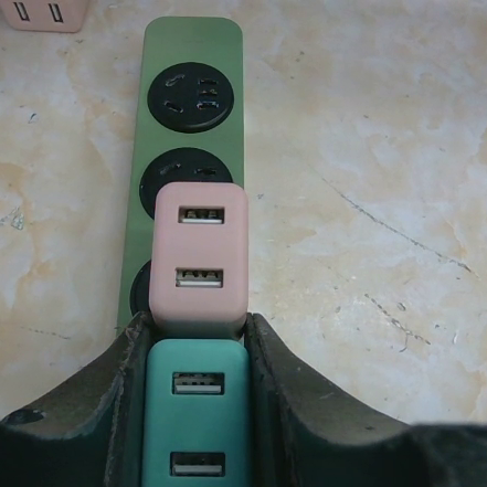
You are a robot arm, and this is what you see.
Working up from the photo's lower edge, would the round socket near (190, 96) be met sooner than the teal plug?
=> No
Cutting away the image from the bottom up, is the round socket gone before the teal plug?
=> No
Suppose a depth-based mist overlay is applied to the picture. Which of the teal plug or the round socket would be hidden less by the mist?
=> The teal plug
